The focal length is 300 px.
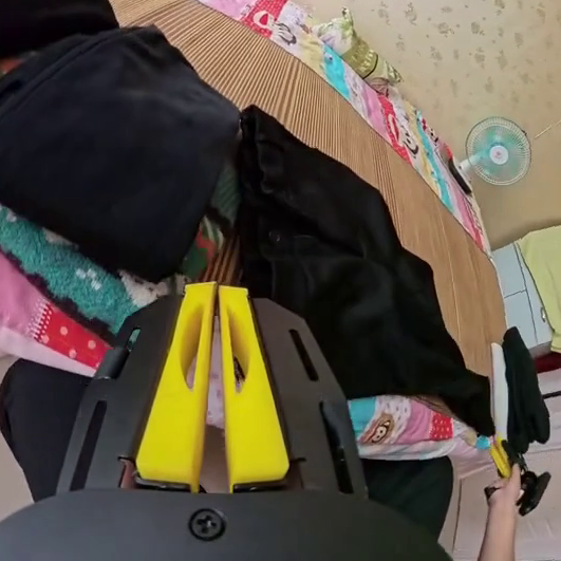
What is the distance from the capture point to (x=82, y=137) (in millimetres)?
180

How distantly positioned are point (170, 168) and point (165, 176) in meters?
0.012

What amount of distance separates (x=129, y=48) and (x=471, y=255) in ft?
4.588

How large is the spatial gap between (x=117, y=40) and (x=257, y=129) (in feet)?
0.934

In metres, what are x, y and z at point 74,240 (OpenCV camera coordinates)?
(-0.152, -0.032, 0.185)

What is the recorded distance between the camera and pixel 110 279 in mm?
222

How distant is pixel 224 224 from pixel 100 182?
199mm

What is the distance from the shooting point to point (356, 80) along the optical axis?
1.179m

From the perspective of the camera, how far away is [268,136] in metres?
0.493

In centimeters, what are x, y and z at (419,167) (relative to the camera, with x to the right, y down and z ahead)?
(60.3, -47.0, 116.2)

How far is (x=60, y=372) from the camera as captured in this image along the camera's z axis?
0.833 ft

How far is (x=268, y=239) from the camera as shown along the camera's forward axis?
0.414 m

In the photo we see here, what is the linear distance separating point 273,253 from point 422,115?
1816 mm

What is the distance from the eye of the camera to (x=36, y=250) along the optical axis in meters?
0.185

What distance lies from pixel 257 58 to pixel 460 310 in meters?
0.963

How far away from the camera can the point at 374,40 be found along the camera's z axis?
1321 mm

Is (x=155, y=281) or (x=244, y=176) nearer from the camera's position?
(x=155, y=281)

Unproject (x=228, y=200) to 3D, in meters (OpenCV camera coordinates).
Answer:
(-0.070, -0.113, 0.407)

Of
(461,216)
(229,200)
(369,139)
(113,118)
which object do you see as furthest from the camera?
(461,216)

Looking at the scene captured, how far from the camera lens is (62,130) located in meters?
0.170

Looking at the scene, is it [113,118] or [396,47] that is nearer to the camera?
[113,118]

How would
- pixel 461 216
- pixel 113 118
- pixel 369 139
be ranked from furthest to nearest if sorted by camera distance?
pixel 461 216 > pixel 369 139 > pixel 113 118

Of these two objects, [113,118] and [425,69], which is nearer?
[113,118]
